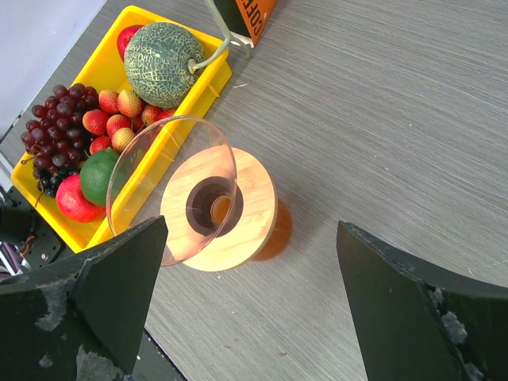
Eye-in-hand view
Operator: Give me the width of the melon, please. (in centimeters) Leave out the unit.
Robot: 10.1
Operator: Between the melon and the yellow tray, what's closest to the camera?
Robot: melon
